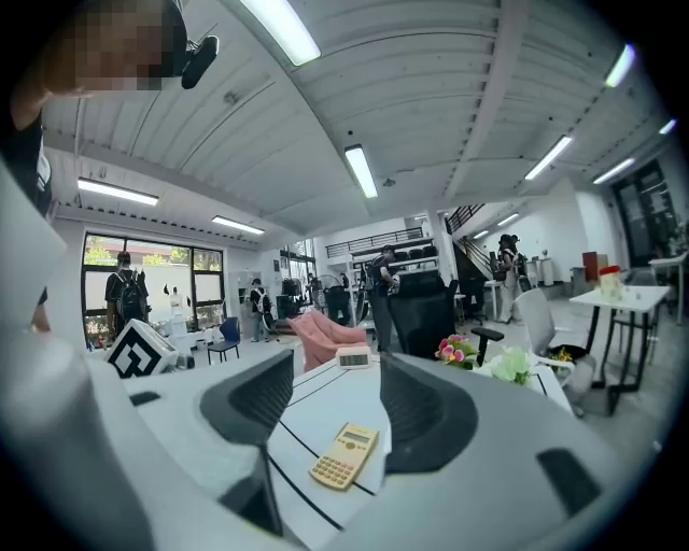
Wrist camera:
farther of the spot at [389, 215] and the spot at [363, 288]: the spot at [389, 215]
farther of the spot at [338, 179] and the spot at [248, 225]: the spot at [248, 225]
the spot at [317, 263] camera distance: 4.30 metres
